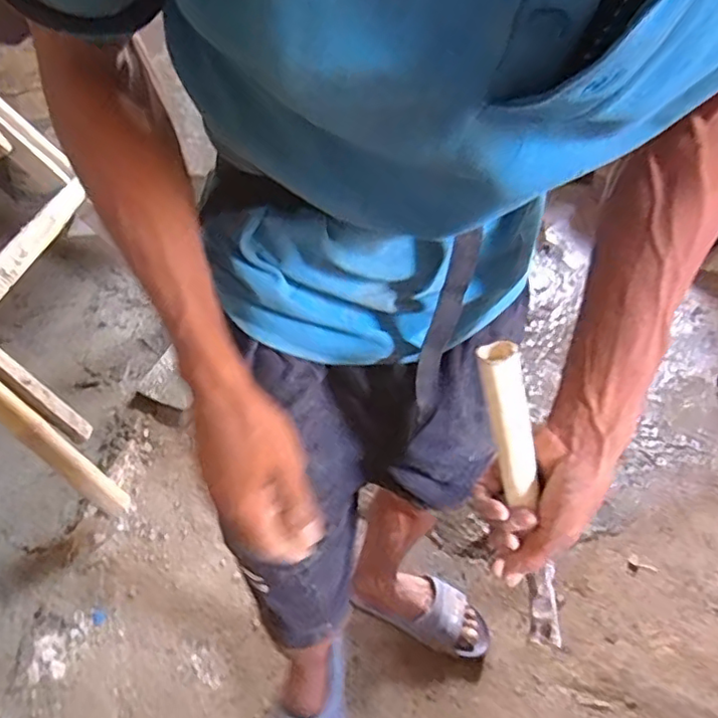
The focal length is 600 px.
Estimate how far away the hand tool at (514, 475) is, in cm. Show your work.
Opposite edges: (496, 341), (546, 644)
Actual size across the view ≈ 24.1 cm
Apparent size = √((546 − 496)² + (644 − 341)²) = 307 px
Depth = focal length × actual size / apparent size = 600 × 24.1 / 307 = 47.1 cm
